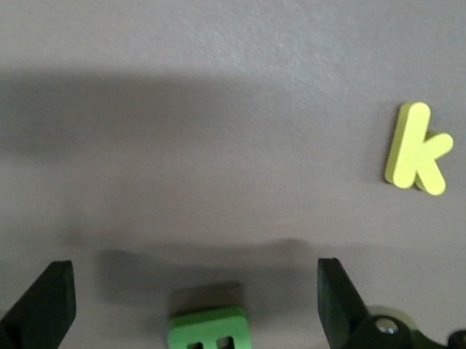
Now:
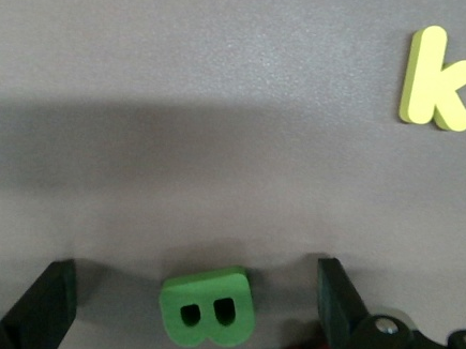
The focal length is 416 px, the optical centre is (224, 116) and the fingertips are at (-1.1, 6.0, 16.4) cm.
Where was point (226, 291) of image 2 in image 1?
[227, 330]
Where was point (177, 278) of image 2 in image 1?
[183, 317]
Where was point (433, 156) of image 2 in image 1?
[412, 213]
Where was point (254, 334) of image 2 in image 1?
out of view
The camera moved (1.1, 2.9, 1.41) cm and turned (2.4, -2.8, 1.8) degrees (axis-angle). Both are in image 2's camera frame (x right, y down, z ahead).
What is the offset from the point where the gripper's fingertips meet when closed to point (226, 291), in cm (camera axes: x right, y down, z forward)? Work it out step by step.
Match in image 1: (227, 330)
Lens distortion: small
Corrected for the turn = (227, 330) rotated by (-2.4, 2.8, -1.8) degrees = (255, 352)
Disparity in y = 352 - 291 = 61 px
Pixels from centre = 352 - 116 = 236 px
Depth = (focal length * move down - pixels from centre * move ahead) / disparity = (416 * 2.9 - 236 * 1.41) / 61 = (1206.4 - 332.76) / 61 = 873.64 / 61 = 14.3 cm
Right of the camera = (x - centre x) * depth / focal length = (226 - 224) * 14.3 / 416 = 0.1 cm
Down from the camera = (y - centre y) * depth / focal length = (291 - 116) * 14.3 / 416 = 6.0 cm
Offset = (right, down, depth) - fingertips = (0.1, 6.0, 14.3) - (-1.1, 6.0, 16.4) = (1.2, 0.0, -2.1) cm
Would closing now pinch that exact spot? yes
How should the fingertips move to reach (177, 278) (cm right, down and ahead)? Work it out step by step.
Match in image 1: (183, 317)
Lens distortion: small
Corrected for the turn = (183, 317) rotated by (-2.4, 2.8, -1.8) degrees = (209, 339)
Disparity in y = 339 - 278 = 61 px
Pixels from centre = 339 - 116 = 223 px
Depth = (focal length * move down - pixels from centre * move ahead) / disparity = (416 * 2.9 - 223 * 1.41) / 61 = (1206.4 - 314.43) / 61 = 891.97 / 61 = 14.6 cm
Right of the camera = (x - centre x) * depth / focal length = (177 - 224) * 14.6 / 416 = -1.6 cm
Down from the camera = (y - centre y) * depth / focal length = (278 - 116) * 14.6 / 416 = 5.7 cm
Offset = (right, down, depth) - fingertips = (-1.6, 5.7, 14.6) - (-1.1, 6.0, 16.4) = (-0.5, -0.3, -1.8) cm
Would closing now pinch that exact spot? yes
